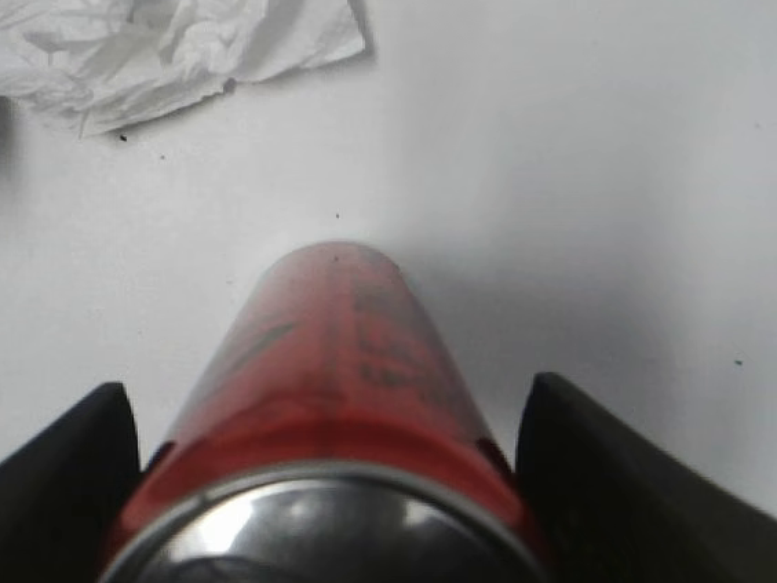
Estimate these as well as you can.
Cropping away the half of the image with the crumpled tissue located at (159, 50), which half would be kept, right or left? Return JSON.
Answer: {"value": "right"}
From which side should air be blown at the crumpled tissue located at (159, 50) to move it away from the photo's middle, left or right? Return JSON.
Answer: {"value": "right"}
